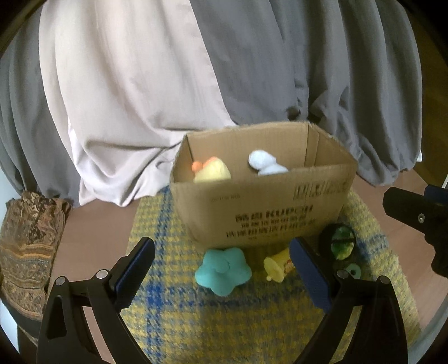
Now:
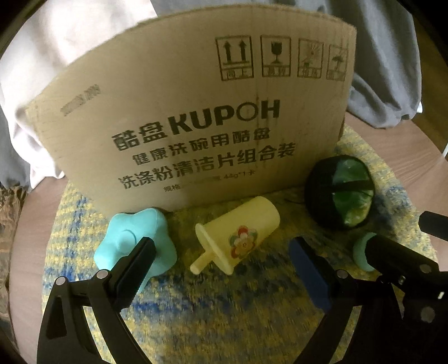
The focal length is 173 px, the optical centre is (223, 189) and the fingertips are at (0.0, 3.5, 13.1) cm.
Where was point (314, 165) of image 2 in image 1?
[324, 227]
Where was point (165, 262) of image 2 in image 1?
[244, 277]
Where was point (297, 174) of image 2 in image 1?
[315, 231]
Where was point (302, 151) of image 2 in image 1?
[319, 221]
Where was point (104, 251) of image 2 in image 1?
[205, 273]
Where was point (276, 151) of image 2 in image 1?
[307, 223]
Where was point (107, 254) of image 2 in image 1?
[209, 275]
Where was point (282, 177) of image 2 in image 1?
[307, 233]
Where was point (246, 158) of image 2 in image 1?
[293, 226]
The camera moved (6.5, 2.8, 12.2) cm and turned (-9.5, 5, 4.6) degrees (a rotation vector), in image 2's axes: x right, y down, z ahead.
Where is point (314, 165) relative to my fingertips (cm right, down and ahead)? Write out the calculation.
Same point in image 1: (324, 227)
Lens distortion: too large to triangulate
Depth by eye ~ 13.4 cm
Right of the camera ~ 7.9 cm
Down from the camera ~ -2.1 cm
Offset = (right, down, depth) - fingertips = (7.9, -2.1, 13.4) - (0.0, 3.5, 13.1) = (7.9, -5.6, 0.3) cm
Would closing now pinch that exact spot? no
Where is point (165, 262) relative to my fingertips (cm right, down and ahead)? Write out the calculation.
Same point in image 1: (244, 277)
Lens distortion: too large to triangulate
Depth by eye ~ 11.5 cm
Right of the camera ~ -4.3 cm
Down from the camera ~ 5.4 cm
Offset = (right, down, depth) - fingertips = (-4.3, 5.4, 11.5) - (0.0, 3.5, 13.1) = (-4.3, 1.9, -1.6) cm
Would closing now pinch that exact spot? maybe
